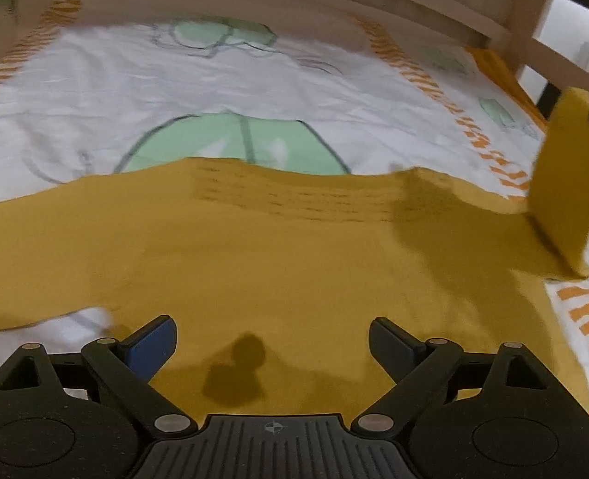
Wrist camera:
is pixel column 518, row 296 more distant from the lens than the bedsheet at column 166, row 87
No.

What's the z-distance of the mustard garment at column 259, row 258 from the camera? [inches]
9.4

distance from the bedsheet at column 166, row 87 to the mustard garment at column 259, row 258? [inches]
11.4

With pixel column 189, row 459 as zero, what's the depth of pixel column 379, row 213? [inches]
9.9

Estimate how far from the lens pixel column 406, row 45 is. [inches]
30.6

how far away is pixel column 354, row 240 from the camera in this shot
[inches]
10.6

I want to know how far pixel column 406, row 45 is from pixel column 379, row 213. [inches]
28.4

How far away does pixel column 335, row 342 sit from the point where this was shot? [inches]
8.1

